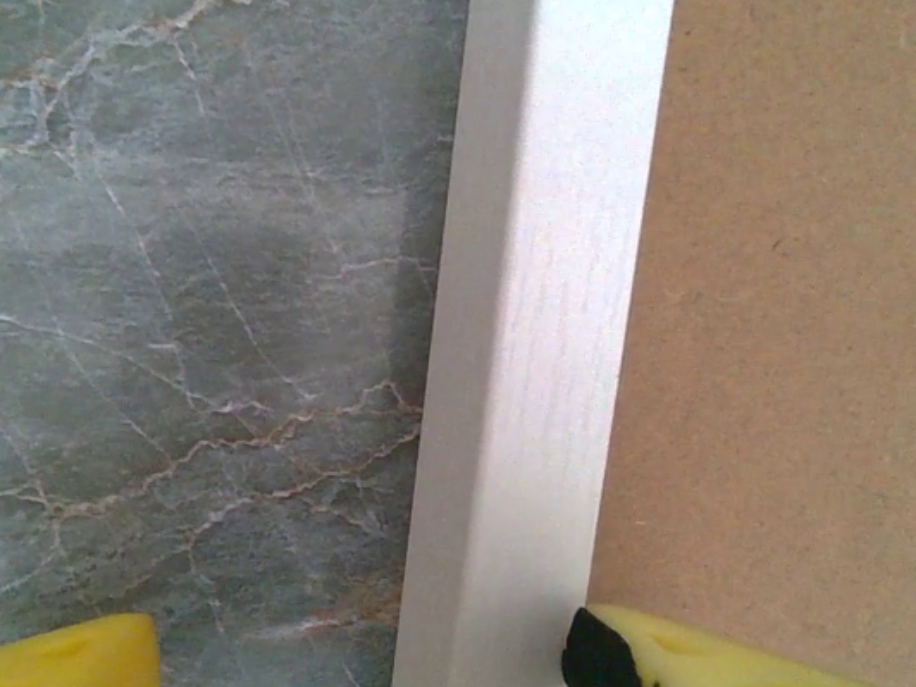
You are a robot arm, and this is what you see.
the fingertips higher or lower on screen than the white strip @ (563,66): Lower.
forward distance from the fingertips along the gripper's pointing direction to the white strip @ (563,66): 2.7 centimeters.
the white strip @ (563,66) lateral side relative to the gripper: Right.
